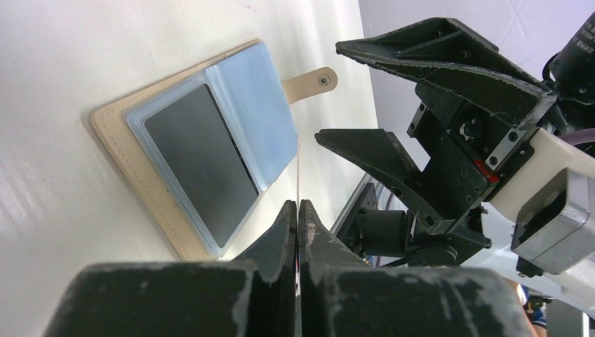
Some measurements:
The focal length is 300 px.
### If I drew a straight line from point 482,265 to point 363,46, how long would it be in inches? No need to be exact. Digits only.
11

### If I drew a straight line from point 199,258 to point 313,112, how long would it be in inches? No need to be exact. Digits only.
8

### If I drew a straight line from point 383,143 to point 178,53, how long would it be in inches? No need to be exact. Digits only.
7

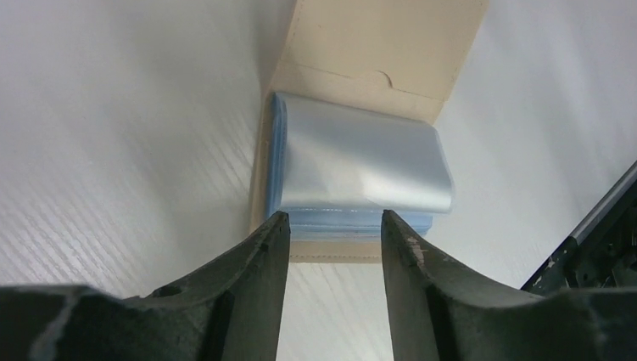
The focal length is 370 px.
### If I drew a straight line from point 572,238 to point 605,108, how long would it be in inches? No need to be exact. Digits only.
5

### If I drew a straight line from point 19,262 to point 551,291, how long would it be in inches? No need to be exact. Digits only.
13

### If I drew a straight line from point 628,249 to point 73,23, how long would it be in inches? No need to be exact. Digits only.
16

